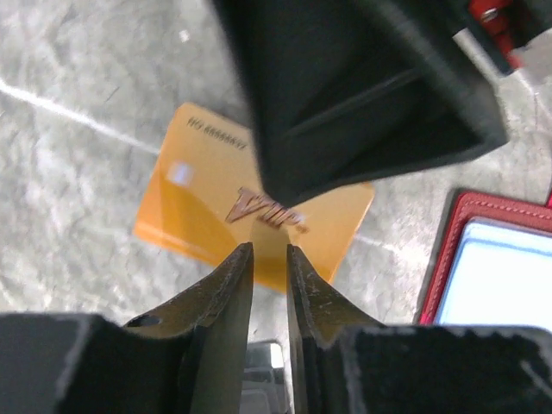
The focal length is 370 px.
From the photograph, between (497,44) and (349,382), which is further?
(497,44)

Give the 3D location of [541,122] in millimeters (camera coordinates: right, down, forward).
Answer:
(113, -36, 155)

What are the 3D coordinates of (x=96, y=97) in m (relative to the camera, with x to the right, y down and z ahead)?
(-0.076, -0.046, 0.158)

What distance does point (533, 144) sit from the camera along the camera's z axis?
15.7cm

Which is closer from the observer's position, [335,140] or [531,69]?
[531,69]

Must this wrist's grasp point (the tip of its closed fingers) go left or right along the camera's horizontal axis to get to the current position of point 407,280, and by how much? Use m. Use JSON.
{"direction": "right", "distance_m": 0.063}

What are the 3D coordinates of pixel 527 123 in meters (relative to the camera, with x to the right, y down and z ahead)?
(0.107, -0.036, 0.155)

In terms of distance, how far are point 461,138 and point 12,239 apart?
0.185 meters

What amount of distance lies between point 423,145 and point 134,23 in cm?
12.8

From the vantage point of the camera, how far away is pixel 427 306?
16.5 centimetres

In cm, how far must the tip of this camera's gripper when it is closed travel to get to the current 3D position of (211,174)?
3.9

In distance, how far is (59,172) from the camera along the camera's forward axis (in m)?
0.163

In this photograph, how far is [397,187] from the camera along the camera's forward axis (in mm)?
161

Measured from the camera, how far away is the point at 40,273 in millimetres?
172

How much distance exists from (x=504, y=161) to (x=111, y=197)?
0.172m

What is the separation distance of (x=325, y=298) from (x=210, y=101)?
0.335ft

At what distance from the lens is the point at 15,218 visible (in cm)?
16.7

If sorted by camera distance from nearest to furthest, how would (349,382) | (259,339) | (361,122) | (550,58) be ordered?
(349,382)
(550,58)
(361,122)
(259,339)

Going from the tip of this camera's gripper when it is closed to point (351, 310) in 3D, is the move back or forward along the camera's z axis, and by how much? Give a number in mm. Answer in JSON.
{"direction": "back", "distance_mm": 66}

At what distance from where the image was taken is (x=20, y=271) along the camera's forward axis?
172mm

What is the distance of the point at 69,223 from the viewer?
0.167 m

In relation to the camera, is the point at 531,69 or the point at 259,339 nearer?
the point at 531,69

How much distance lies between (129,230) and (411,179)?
126 millimetres

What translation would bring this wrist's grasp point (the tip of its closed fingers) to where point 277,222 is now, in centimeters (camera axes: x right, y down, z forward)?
(0.3, -1.2, 0.6)

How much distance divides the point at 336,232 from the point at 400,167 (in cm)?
6.8

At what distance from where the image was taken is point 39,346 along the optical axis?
33mm

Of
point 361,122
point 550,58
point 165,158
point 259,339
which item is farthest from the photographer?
point 259,339
